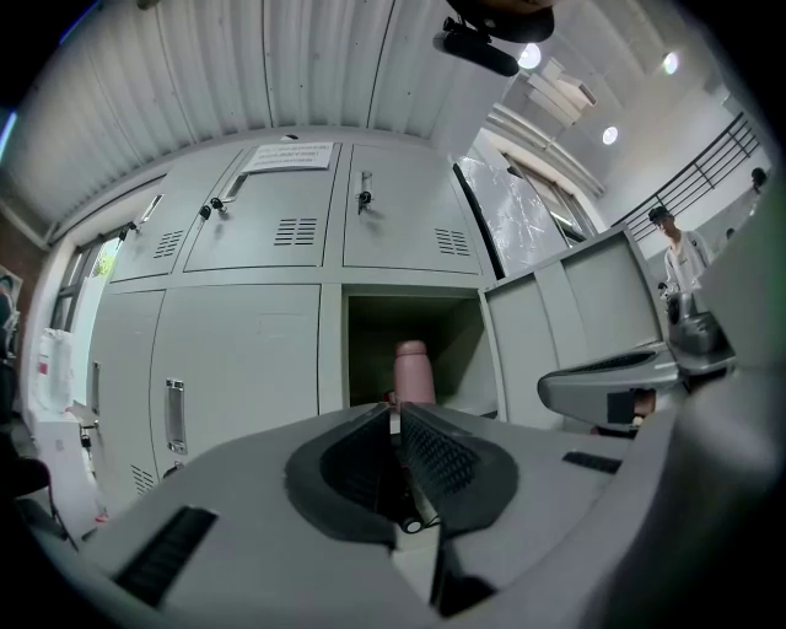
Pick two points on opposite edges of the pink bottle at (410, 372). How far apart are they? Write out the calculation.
Actual size ≈ 7.0 cm
Edge pixels: (395, 373), (432, 371)
Apparent size = sqrt((432 - 395)^2 + (373 - 371)^2) = 37 px
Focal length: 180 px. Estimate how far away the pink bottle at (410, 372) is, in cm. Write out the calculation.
Depth = focal length * actual size / apparent size = 180 * 7.0 / 37 = 34.1 cm
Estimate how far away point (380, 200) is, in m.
0.341
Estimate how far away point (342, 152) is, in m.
0.379
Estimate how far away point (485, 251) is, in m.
0.358
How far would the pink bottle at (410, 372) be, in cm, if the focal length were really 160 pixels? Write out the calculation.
Depth = focal length * actual size / apparent size = 160 * 7.0 / 37 = 30.3 cm
